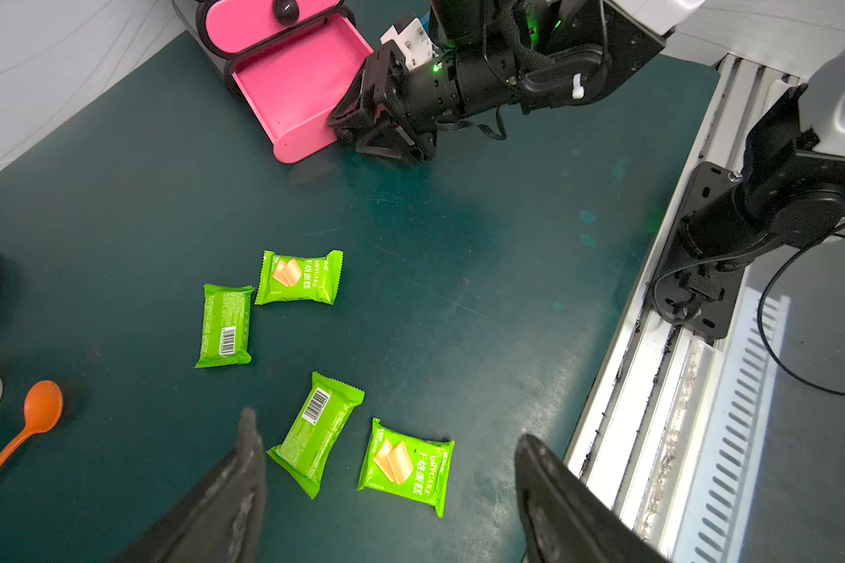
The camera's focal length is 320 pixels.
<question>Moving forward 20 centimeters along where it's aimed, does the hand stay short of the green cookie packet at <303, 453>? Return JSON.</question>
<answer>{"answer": false}</answer>
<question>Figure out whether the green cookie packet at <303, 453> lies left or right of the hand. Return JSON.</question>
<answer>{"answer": "left"}</answer>
